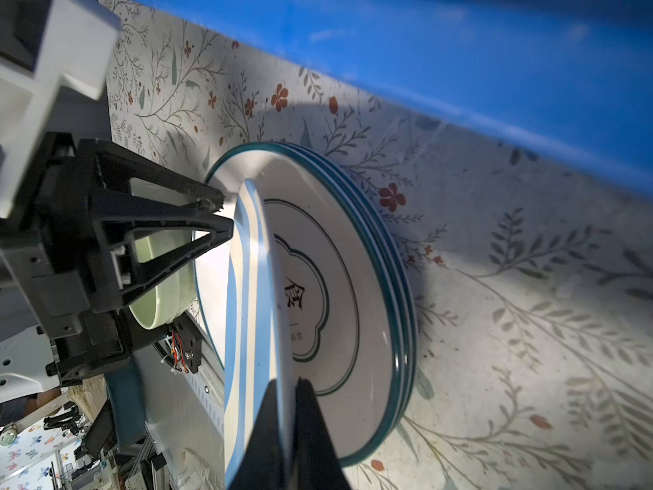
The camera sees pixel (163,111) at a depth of 31cm.
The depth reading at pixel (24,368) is 26cm.
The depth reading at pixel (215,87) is 23cm.
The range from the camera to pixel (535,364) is 13cm.
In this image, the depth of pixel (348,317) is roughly 15cm.
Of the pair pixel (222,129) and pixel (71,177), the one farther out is pixel (222,129).
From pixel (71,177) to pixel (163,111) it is 23cm.
